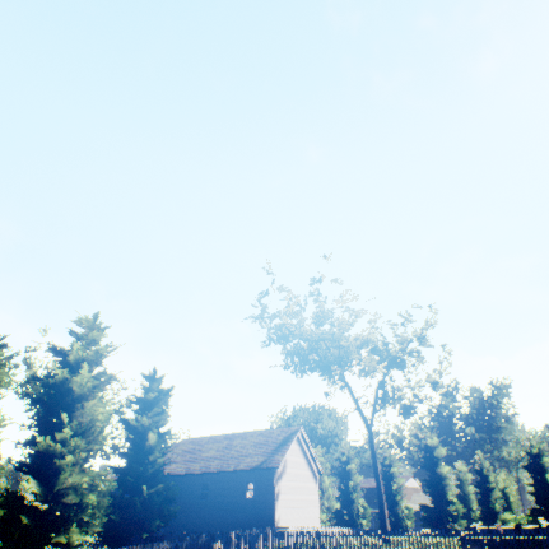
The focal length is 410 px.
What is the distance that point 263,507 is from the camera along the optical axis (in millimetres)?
34768

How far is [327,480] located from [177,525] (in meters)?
40.1

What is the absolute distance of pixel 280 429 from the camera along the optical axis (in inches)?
1664

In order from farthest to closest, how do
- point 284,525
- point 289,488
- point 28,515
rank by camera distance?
point 289,488, point 284,525, point 28,515

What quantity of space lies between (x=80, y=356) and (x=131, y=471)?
376 inches

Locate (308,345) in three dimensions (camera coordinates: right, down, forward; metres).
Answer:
(3.09, 6.48, 34.70)

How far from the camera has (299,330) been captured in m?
39.2

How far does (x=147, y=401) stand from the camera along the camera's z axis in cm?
2902

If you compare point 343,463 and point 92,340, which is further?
point 343,463

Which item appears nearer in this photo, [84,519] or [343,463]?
[84,519]

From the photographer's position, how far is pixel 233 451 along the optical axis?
40974 mm

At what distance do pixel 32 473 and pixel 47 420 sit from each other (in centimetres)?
259

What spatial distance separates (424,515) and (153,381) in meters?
35.9

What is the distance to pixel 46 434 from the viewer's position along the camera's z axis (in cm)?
2221

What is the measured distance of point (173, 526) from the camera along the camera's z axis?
125 feet

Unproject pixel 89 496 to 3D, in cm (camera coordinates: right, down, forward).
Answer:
(-912, 1121, 2005)

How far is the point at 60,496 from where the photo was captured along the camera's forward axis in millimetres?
20614

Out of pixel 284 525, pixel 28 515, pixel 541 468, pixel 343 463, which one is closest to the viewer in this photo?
pixel 28 515

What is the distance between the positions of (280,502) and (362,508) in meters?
17.5

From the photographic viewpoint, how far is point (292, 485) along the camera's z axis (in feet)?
125

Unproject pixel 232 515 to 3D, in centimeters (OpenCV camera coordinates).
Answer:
(-373, 2221, 3578)

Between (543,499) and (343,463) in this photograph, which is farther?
(343,463)

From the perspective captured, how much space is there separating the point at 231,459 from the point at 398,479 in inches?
883
